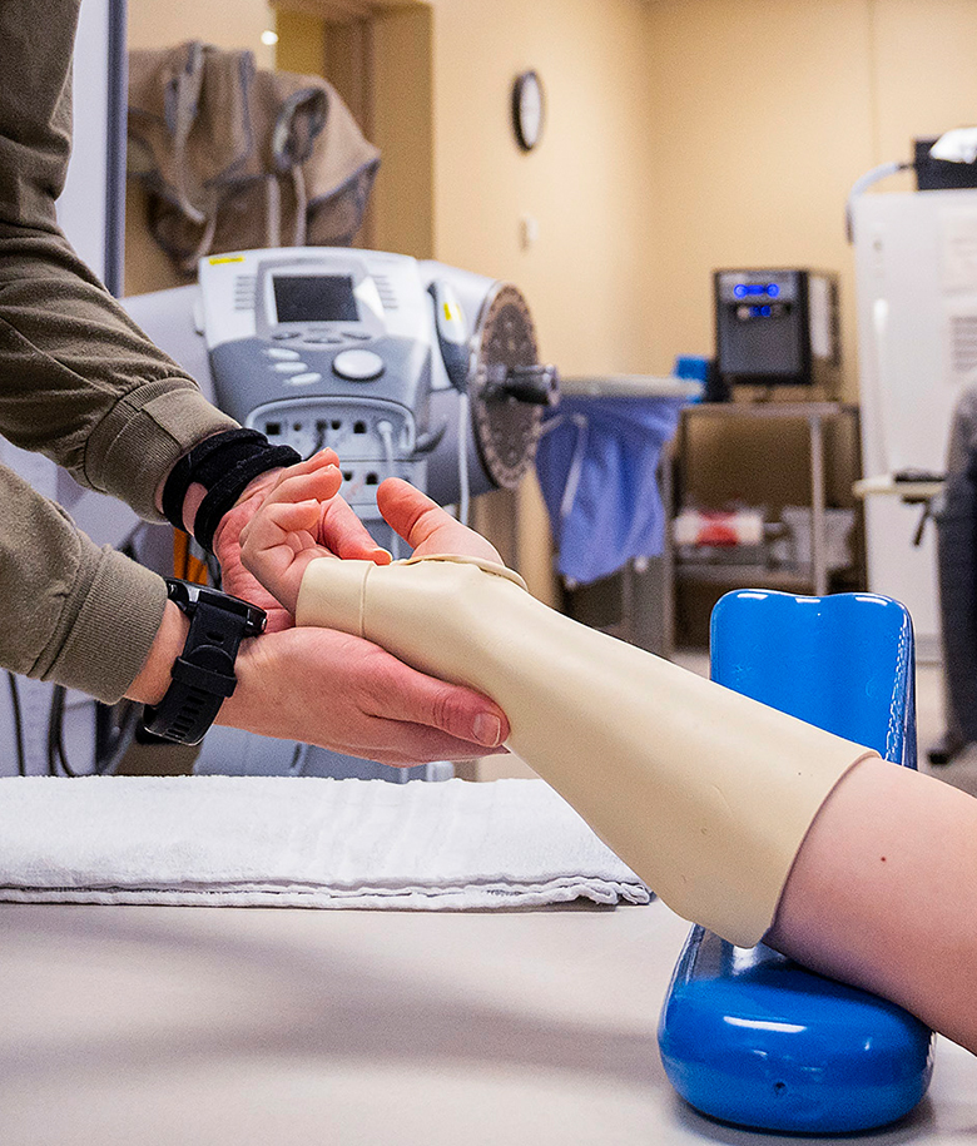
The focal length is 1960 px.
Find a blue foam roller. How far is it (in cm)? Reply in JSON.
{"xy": [760, 992], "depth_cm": 112.3}
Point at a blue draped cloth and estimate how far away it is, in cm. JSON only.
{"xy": [604, 480], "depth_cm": 335.8}
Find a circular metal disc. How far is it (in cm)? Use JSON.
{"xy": [491, 366], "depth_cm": 189.4}
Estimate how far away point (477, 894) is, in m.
1.341
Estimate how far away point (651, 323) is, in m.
4.608
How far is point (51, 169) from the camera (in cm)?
147.7
